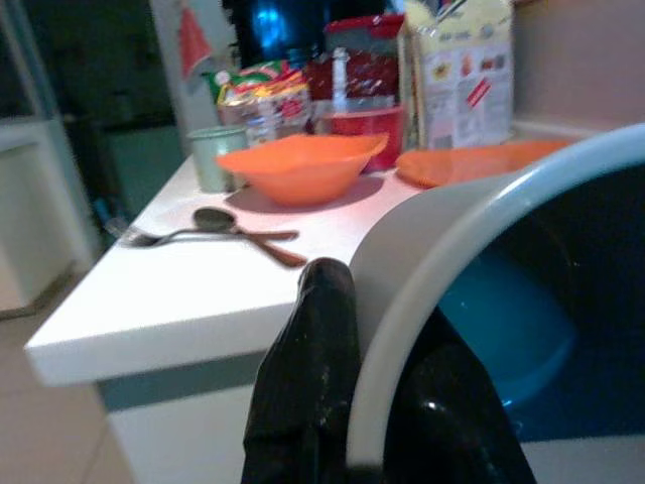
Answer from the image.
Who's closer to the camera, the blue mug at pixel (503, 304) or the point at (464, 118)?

the blue mug at pixel (503, 304)

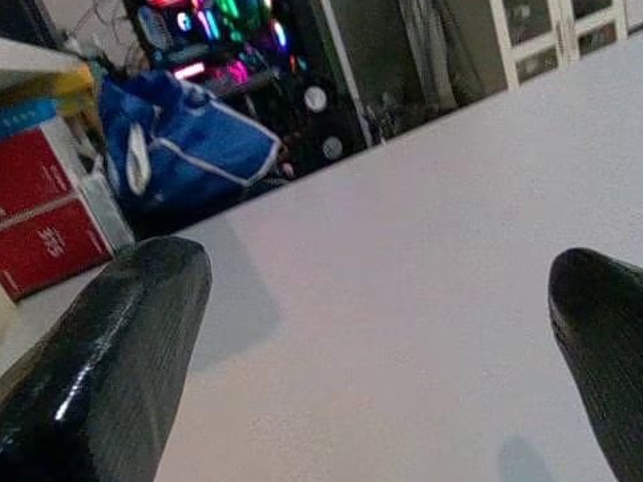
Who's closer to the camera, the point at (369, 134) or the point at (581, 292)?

the point at (581, 292)

